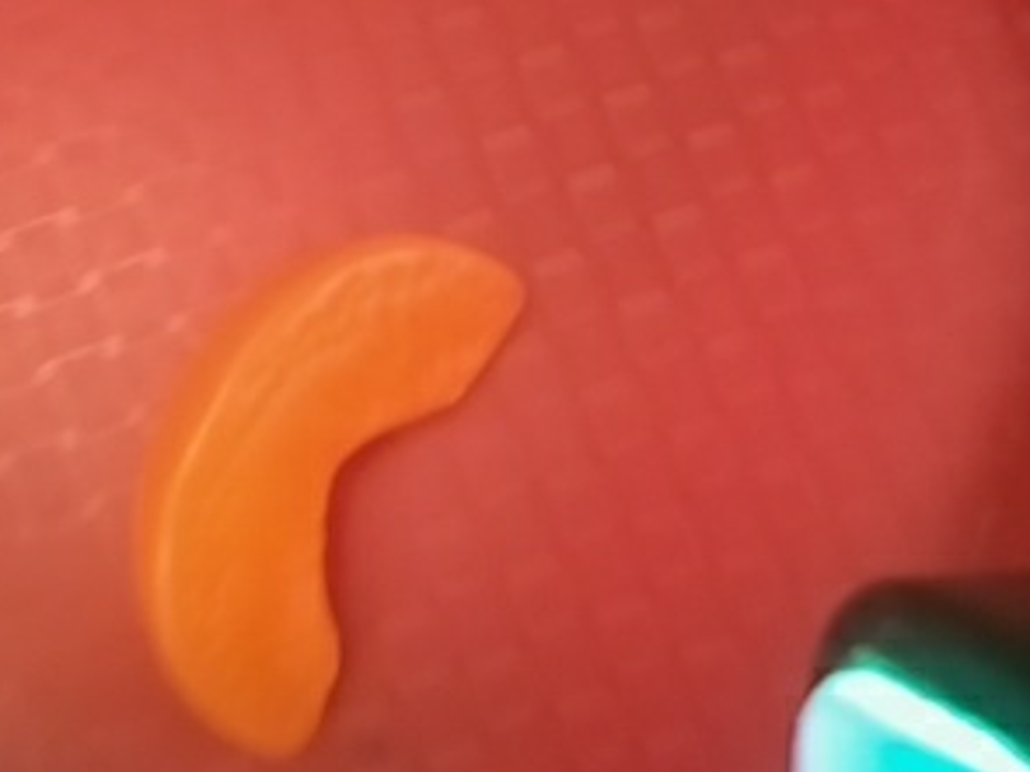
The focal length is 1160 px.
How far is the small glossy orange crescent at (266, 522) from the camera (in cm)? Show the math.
True size ≈ 5.5 cm
Opposite edges: (181, 696), (408, 235)
Size in the image = √((408 − 181)² + (696 − 235)²) = 514 px
Distance = focal length × true size / size in the image = 1160 × 5.5 / 514 = 12.4 cm
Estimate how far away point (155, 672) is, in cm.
13.4
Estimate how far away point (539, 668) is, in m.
0.137
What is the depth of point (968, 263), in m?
0.147
